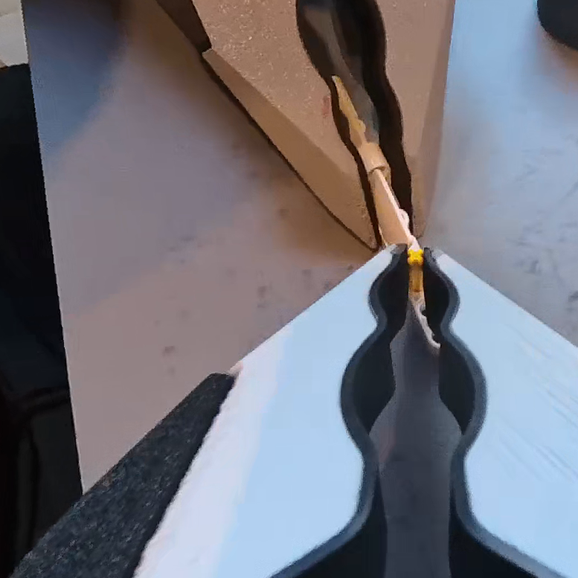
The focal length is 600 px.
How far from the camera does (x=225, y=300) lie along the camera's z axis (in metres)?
0.19

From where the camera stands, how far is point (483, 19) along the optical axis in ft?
0.63

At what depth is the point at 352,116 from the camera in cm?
16.6

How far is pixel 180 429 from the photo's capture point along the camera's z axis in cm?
9.0

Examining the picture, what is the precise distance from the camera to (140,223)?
20.6 cm

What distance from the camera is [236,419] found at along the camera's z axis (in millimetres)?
90

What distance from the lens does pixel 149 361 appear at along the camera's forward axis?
0.19 meters

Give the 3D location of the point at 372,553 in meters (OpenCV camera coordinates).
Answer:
(0.010, 0.032, 0.070)

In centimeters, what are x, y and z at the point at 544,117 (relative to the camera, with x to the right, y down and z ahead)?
(7.8, -5.2, 17.3)

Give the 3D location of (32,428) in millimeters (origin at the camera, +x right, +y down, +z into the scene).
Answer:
(-110, 64, 299)

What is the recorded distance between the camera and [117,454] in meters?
0.18

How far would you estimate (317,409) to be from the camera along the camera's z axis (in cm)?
8.9
